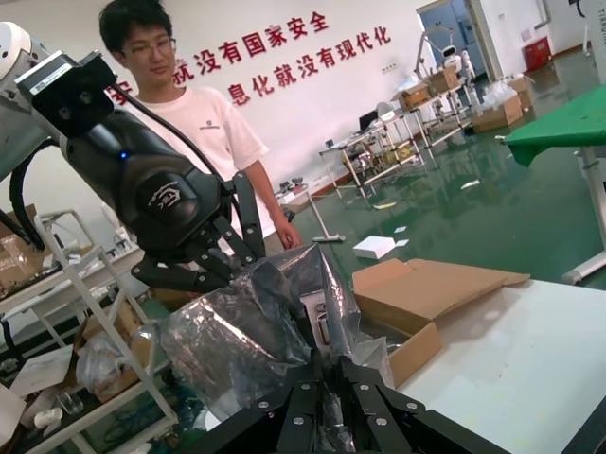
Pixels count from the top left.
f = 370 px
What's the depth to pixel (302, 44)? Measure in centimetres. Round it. 515 cm
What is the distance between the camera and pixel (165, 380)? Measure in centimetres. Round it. 230 cm
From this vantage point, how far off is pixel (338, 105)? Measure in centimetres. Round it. 538 cm
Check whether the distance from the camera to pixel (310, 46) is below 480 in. Yes
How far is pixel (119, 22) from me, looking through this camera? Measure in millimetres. 899 mm
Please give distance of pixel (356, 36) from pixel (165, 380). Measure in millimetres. 5159 mm
